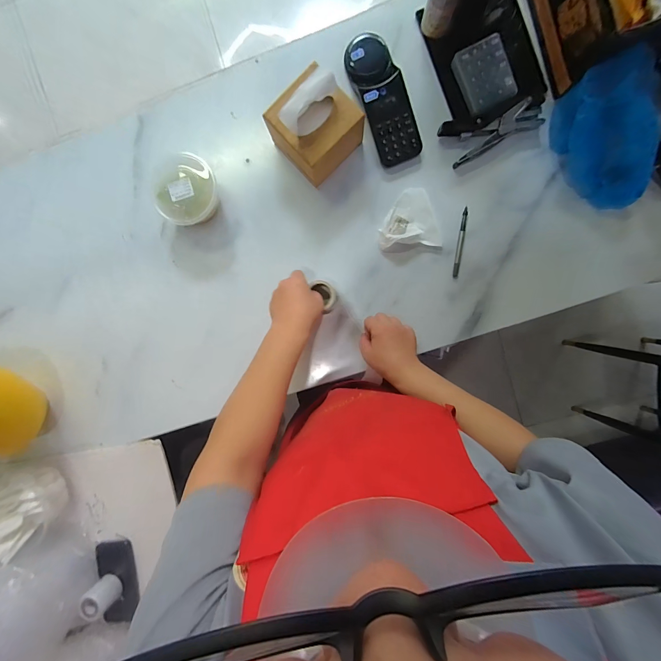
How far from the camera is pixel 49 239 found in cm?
63.8

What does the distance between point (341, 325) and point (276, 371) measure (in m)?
0.213

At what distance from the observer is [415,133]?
557 mm

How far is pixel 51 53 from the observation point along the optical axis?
58.83 inches

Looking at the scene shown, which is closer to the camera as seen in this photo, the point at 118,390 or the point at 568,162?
the point at 568,162

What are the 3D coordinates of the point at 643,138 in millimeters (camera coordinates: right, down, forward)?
(475, -290, 494)

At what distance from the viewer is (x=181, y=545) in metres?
0.269

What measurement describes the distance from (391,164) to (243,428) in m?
0.504

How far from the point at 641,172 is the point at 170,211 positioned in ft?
2.530

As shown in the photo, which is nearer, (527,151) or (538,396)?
(527,151)

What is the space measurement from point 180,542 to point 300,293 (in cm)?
34.7

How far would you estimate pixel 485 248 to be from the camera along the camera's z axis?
577mm

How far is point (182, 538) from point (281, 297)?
0.326 meters

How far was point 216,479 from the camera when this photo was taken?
33.7 centimetres

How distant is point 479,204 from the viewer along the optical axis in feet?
1.877

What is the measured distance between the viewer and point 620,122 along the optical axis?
496 millimetres

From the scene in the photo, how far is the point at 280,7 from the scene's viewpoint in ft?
4.920

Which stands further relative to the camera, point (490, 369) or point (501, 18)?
point (490, 369)

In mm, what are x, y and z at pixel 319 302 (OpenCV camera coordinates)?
(-18, -46, 534)

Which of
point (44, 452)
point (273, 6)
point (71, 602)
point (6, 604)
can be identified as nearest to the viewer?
point (6, 604)

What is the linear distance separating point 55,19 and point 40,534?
2086 millimetres

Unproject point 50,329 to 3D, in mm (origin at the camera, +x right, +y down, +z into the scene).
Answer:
(-581, 0, 660)

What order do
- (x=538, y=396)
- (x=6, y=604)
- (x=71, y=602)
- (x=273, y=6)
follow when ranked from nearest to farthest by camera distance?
(x=6, y=604) → (x=71, y=602) → (x=538, y=396) → (x=273, y=6)
